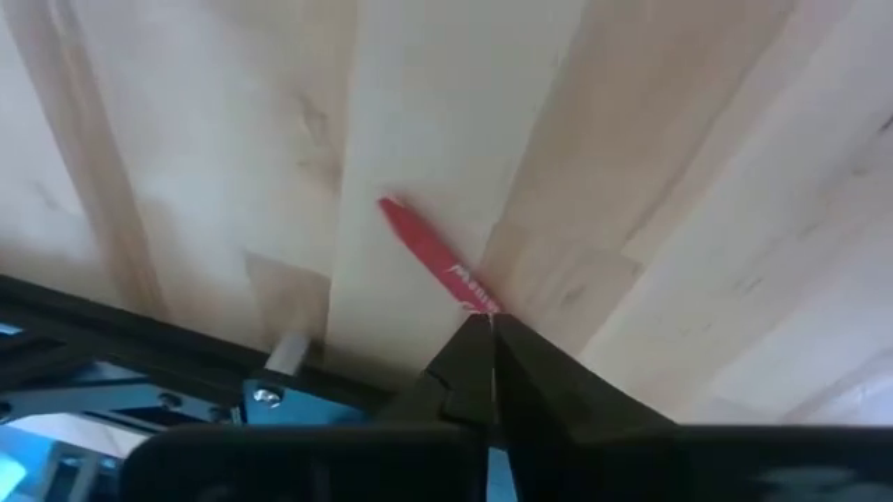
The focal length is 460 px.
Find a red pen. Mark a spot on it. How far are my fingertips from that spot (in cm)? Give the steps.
Where the fingertips would meet: pixel (491, 330), depth: about 10.9 cm
Red pen: pixel (436, 257), depth: about 13.5 cm
Ahead = object depth - fingertip depth = 13.5 - 10.9 = 2.6 cm
Right of the fingertips: about -1.4 cm
Down from the fingertips: about -1.7 cm
Total distance = sqrt(ahead^2 + right^2 + down^2) = sqrt(2.6^2 + (-1.4)^2 + (-1.7)^2) = 3.4 cm
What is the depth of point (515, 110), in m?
0.105
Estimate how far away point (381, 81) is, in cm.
10.6
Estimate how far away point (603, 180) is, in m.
0.112
